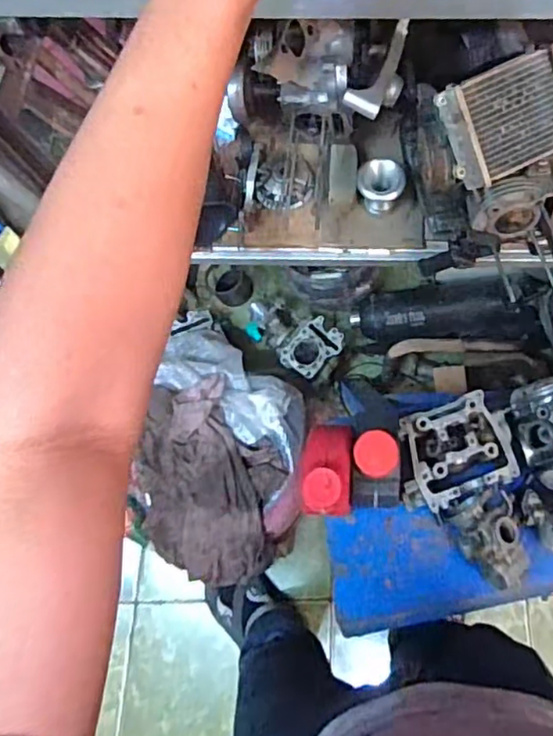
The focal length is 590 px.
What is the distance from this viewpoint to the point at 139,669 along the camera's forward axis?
1394 millimetres

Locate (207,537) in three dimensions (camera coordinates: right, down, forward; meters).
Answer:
(-0.104, 0.275, 1.188)

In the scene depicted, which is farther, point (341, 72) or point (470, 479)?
point (470, 479)

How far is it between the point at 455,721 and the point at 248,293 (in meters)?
1.129

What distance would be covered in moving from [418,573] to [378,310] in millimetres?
594

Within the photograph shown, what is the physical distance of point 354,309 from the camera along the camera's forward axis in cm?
138.7

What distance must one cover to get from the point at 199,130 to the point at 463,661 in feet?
3.015

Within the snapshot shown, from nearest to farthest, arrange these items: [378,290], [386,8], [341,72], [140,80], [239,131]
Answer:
[140,80], [386,8], [341,72], [239,131], [378,290]

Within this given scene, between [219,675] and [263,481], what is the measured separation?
0.418m

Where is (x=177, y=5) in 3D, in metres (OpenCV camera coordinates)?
(-0.050, -0.181, 0.275)

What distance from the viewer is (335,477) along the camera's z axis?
71.6 cm

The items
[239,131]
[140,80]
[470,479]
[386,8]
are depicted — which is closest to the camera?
[140,80]

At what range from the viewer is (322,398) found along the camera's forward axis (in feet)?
4.581

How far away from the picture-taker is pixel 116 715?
137.1 centimetres

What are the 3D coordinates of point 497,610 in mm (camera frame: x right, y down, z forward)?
(459, 469, 1290)

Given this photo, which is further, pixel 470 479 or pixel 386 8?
pixel 470 479

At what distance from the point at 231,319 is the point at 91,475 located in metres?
1.198

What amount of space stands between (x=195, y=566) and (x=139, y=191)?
101.3cm

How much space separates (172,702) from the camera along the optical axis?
137.4 cm

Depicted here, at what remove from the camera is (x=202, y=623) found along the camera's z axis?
1.412 m

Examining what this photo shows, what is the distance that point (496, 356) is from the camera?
127.2cm

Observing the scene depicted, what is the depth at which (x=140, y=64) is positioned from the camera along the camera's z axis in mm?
276
